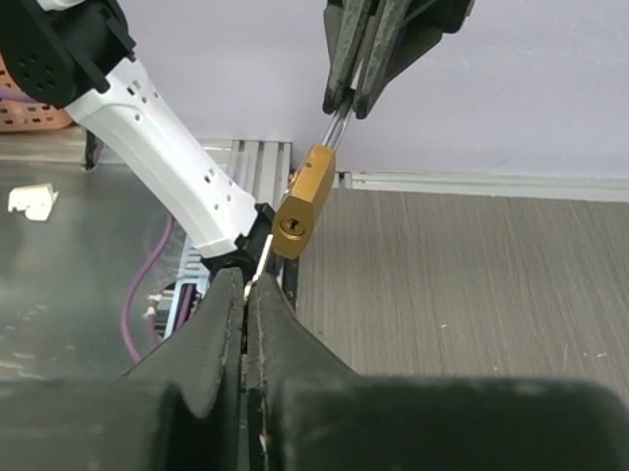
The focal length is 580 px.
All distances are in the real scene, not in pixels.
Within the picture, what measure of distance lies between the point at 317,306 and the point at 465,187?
12.66 inches

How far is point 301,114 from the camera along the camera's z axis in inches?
33.17

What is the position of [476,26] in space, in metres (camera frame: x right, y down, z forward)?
(0.202, -0.264, 0.742)

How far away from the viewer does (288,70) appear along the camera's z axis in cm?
79.0

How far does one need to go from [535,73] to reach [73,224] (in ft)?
2.128

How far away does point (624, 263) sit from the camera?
753 millimetres

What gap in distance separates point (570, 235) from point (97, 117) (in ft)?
1.983

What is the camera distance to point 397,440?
0.033 meters

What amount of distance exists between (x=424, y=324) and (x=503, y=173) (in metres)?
0.354

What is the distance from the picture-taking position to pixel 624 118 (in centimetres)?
84.4

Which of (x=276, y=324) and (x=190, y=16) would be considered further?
(x=190, y=16)

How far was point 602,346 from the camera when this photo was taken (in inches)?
26.33

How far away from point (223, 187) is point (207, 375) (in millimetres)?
473

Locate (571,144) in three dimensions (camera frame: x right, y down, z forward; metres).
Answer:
(0.372, -0.134, 0.879)

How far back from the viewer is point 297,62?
30.74 inches

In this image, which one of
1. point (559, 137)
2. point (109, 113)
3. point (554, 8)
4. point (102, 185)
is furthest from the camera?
point (559, 137)

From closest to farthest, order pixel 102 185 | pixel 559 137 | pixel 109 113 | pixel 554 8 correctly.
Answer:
pixel 109 113
pixel 554 8
pixel 102 185
pixel 559 137

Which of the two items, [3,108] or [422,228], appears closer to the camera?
[422,228]

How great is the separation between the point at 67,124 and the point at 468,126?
0.610 metres

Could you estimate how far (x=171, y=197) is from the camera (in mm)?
522

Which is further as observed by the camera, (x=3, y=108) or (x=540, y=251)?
(x=3, y=108)

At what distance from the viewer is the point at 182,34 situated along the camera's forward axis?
2.456 ft

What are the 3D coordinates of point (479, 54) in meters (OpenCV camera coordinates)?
(0.213, -0.237, 0.773)
